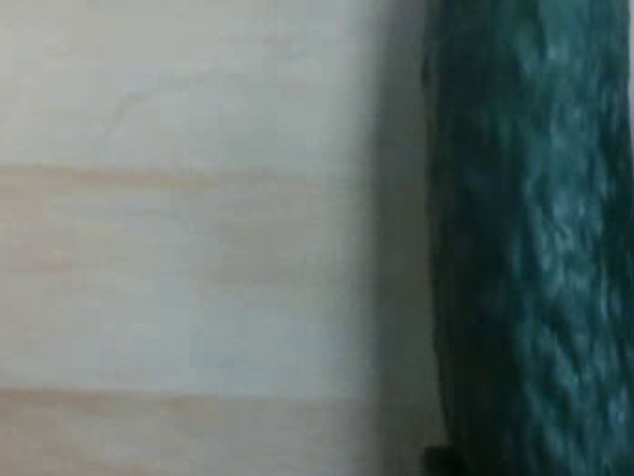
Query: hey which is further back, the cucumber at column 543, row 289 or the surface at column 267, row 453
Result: The surface at column 267, row 453 sits farther back.
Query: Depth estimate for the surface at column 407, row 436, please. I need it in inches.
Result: It's about 8 in away.
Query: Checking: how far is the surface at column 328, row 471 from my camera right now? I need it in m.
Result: I'd estimate 0.21 m.
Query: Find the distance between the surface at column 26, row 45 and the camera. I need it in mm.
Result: It's roughly 239 mm from the lens.
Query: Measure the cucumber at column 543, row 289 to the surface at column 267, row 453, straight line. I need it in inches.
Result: That's roughly 3 in.
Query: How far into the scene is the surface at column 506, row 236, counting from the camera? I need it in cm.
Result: The camera is 16 cm from the surface at column 506, row 236.
